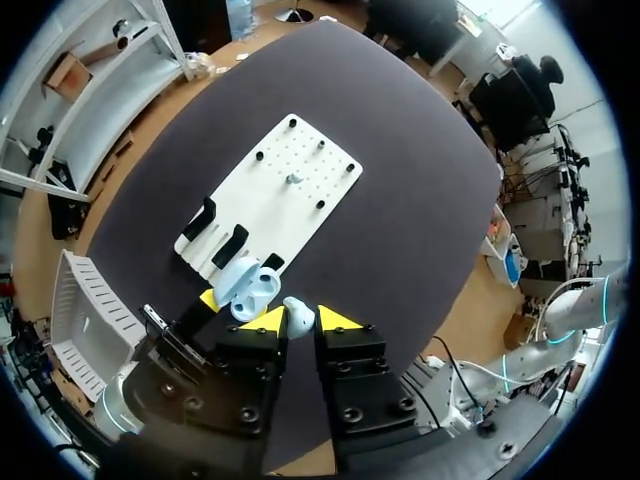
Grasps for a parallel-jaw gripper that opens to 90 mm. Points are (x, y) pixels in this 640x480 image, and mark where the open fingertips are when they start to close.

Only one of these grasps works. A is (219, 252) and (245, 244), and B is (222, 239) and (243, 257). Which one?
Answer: B

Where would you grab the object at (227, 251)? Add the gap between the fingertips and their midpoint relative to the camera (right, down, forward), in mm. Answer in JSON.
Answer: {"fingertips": [[222, 238], [244, 257]], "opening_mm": 43, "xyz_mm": [-107, 21, 291]}

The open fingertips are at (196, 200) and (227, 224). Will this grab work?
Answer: Yes

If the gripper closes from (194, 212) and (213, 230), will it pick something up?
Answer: Yes

